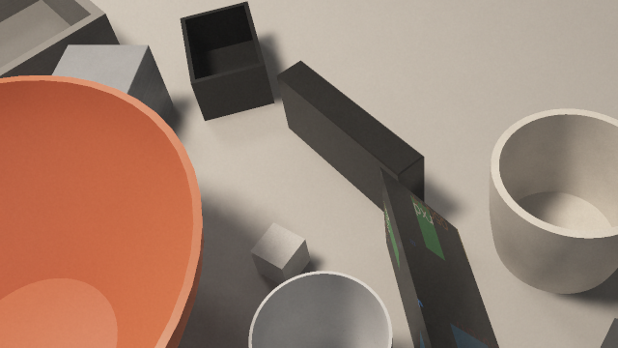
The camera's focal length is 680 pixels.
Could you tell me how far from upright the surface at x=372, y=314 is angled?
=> 6°
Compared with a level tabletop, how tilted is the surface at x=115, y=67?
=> 0°
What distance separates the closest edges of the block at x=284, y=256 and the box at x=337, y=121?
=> 5.3cm
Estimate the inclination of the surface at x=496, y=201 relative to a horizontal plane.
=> 89°
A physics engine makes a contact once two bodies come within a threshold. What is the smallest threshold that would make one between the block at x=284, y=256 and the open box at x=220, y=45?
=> 11.7cm
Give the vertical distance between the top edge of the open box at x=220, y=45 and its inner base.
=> 3.3cm
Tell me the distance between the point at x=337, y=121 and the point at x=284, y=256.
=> 8.4cm
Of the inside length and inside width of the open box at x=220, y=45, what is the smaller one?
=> 4.4cm
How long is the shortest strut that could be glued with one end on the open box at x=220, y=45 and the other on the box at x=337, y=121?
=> 2.7cm
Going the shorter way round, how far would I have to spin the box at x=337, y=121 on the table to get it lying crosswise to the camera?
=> 52°
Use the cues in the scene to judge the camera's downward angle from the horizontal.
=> 51°
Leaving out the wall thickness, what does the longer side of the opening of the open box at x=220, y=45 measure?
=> 6.6cm
